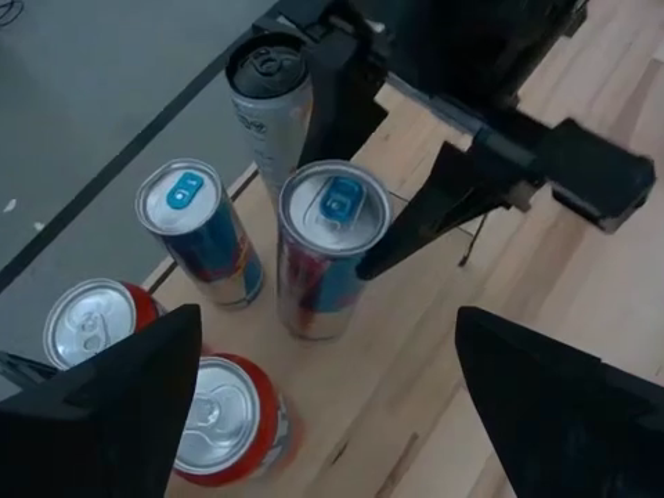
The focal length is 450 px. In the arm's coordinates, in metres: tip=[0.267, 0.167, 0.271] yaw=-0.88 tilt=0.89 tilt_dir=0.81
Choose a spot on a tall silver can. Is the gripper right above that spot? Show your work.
Tall silver can: pixel (269, 97)
Where the gripper would land: (366, 460)
Gap right in the image ≈ -0.038 m
Gap up in the image ≈ 0.170 m
Image right, in the arm's axes = (cos(yaw), sin(yaw)) = (cos(-0.88), sin(-0.88)) = (0.637, -0.771)
Image up, in the arm's axes = (-sin(yaw), cos(yaw)) = (0.771, 0.637)
Move = gap right * image right + gap up * image up = -0.038 * (0.637, -0.771) + 0.170 * (0.771, 0.637) = (0.107, 0.138) m
New position = tip + move = (0.267, 0.167) + (0.107, 0.138) = (0.374, 0.305) m
Distance to move = sqrt(0.107^2 + 0.138^2) = 0.175 m
Lined up (within 0.02 m)? 0.175 >= 0.02, so no
